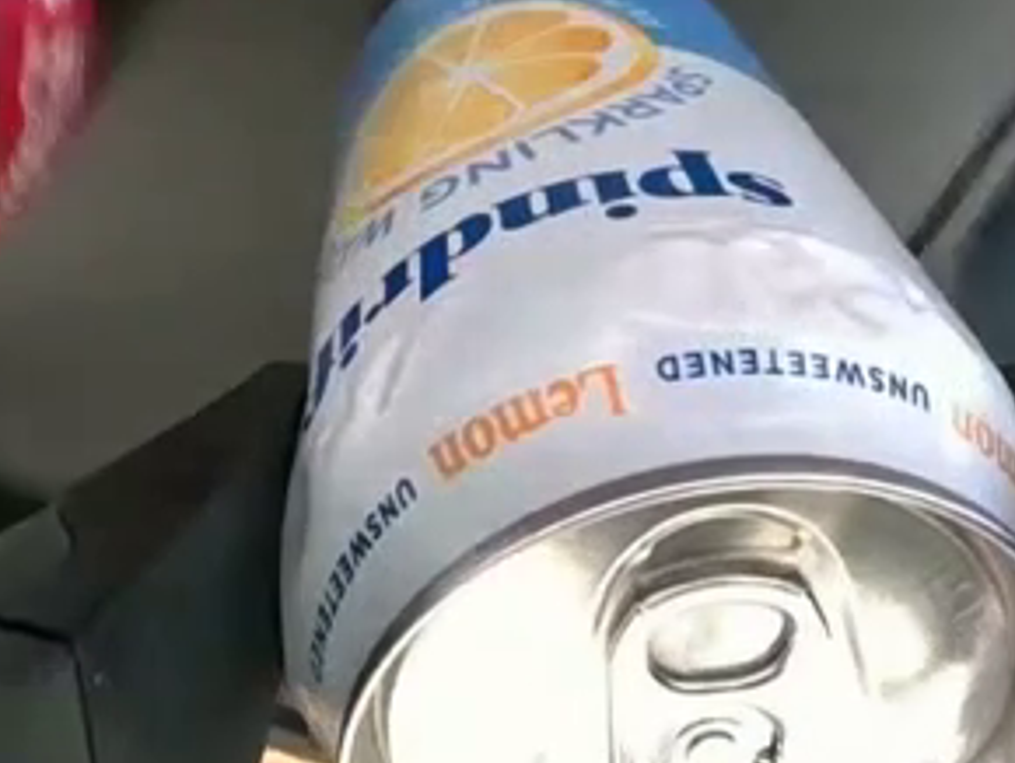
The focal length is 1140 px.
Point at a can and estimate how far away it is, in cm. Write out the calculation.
Location: (677, 607)
Edges: (309, 386), (1002, 386)
Span in pixels = 1002 - 309 = 693 px
Actual span ≈ 5.5 cm
Depth = focal length · actual span / span in pixels = 1140 · 5.5 / 693 = 9.0 cm
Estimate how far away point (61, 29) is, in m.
0.130
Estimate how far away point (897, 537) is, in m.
0.082
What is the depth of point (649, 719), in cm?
8.8
